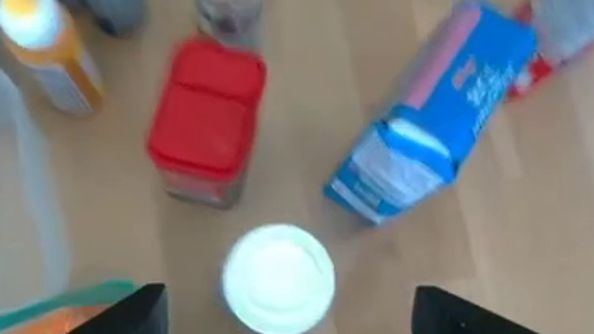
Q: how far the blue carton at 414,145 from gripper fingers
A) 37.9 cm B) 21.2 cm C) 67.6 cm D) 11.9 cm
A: D
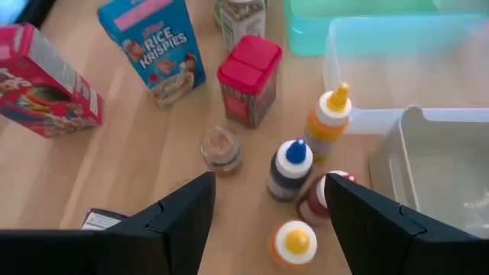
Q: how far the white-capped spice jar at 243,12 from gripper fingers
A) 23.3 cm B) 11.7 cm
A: A
